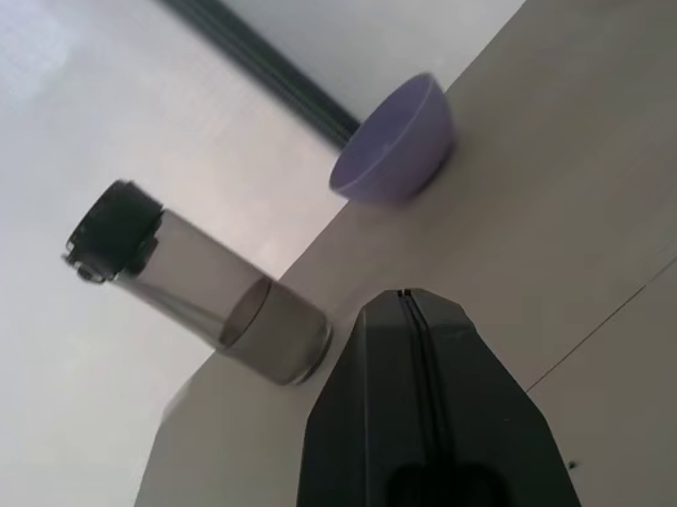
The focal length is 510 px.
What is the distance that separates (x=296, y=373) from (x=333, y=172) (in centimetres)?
20.9

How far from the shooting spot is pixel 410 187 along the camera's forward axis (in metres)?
0.45

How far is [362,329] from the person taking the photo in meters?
0.08

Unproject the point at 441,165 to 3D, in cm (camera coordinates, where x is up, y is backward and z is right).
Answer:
(8.4, -48.7, 9.9)

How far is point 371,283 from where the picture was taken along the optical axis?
0.46 m

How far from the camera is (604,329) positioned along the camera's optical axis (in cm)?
21.7

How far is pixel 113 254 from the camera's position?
36.6cm

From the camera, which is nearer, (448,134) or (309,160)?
(448,134)

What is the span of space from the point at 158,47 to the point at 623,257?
2.345ft

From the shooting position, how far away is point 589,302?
23.4cm

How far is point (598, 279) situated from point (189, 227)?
0.970 ft

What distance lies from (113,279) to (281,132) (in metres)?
0.49

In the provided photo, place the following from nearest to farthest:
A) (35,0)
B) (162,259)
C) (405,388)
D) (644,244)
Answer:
1. (405,388)
2. (644,244)
3. (162,259)
4. (35,0)

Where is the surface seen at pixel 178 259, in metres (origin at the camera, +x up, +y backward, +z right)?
(-0.005, -0.386, -0.119)

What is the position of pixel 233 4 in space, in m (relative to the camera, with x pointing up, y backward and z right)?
(0.357, -0.738, -0.150)

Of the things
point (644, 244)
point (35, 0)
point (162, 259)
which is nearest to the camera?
point (644, 244)

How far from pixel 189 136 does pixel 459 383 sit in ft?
2.64

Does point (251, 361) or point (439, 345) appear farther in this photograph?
point (251, 361)

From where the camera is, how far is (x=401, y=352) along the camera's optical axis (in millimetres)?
72

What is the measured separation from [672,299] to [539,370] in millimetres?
64

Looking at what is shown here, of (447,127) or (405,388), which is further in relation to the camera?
(447,127)

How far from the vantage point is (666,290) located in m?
0.20

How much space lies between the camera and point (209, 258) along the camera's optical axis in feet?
1.31
